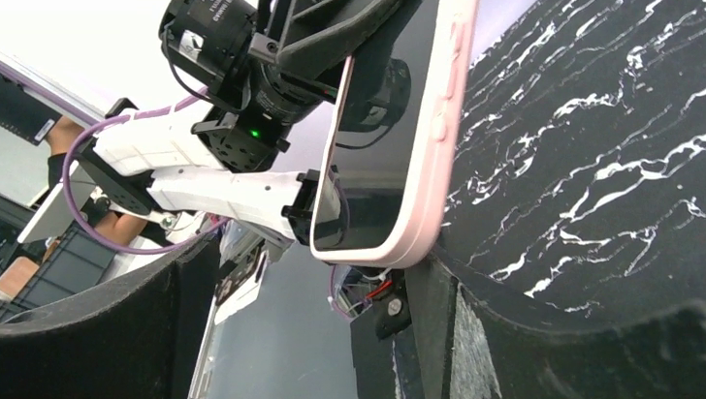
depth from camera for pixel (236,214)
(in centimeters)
about 49.5 cm

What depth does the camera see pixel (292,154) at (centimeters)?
about 75.9 cm

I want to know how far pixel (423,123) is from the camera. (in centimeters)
about 11.0 cm

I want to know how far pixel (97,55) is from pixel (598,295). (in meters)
about 0.736 m

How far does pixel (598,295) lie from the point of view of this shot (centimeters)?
about 30.7 cm

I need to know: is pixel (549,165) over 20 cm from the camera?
yes

